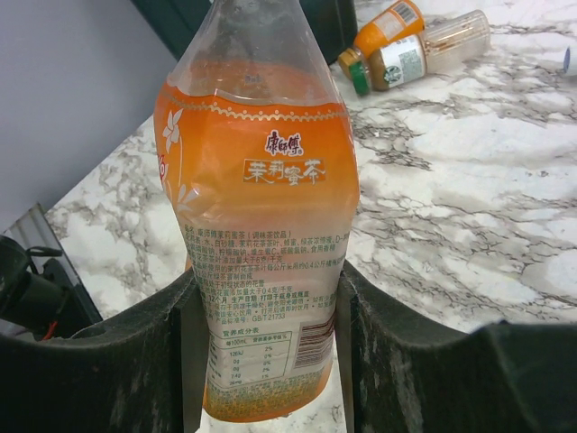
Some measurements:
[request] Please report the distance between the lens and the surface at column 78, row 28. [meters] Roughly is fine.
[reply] 0.60 m
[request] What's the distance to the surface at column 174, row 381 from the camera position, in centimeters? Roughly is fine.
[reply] 8 cm
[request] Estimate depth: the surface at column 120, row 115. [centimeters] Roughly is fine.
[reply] 70 cm
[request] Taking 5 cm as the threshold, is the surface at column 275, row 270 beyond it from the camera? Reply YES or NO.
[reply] YES
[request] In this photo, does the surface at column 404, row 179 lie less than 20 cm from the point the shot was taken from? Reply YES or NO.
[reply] NO
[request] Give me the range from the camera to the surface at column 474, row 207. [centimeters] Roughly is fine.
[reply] 34 cm
